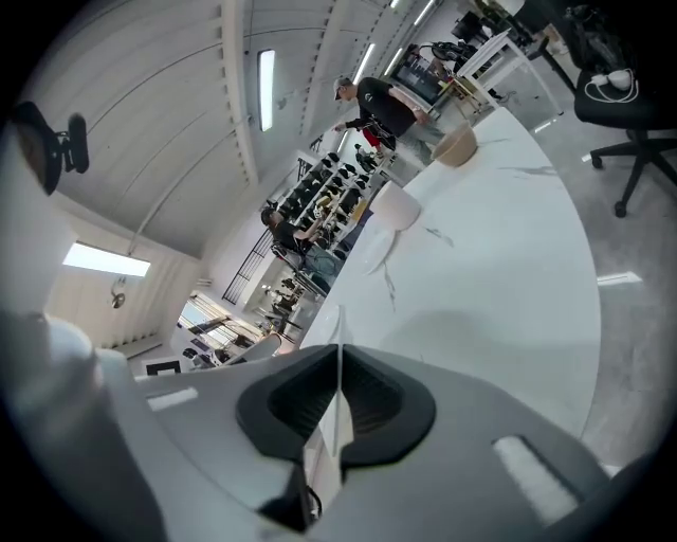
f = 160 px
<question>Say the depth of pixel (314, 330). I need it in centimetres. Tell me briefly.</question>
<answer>The depth of pixel (314, 330) is 54.4 cm.</answer>
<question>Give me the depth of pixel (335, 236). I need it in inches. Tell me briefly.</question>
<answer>From where the picture was taken, pixel (335, 236) is about 110.3 in away.</answer>
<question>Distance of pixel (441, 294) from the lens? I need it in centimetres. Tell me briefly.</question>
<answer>The camera sees pixel (441, 294) at a depth of 16.6 cm.</answer>
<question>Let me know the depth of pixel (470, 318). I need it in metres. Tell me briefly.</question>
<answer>From the lens, pixel (470, 318) is about 0.119 m away.</answer>
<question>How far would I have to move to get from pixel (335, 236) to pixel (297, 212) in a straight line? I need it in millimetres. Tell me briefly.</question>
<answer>The actual distance between pixel (335, 236) and pixel (297, 212) is close to 805 mm.</answer>
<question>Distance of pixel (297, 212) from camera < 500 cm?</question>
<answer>Yes</answer>
